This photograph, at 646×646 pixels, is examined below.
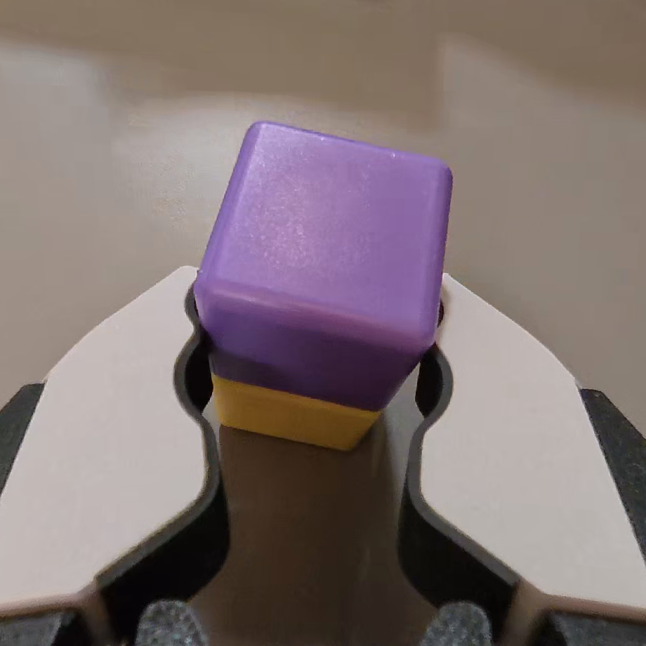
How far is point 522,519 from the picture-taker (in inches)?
2.79

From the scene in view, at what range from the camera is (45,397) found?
8.9 centimetres

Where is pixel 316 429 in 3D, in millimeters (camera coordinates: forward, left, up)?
(146, 2, -28)

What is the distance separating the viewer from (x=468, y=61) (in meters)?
0.25

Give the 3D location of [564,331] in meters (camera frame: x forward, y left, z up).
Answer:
(0.195, -0.084, -0.003)

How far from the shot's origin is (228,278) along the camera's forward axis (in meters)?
0.09

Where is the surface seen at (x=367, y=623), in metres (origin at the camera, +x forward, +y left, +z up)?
(0.150, -0.012, -0.079)

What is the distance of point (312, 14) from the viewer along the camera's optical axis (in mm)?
249

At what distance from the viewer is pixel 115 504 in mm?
72

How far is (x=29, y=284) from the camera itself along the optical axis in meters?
0.18

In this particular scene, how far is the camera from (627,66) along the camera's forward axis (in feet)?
0.85

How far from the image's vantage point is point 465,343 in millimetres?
101
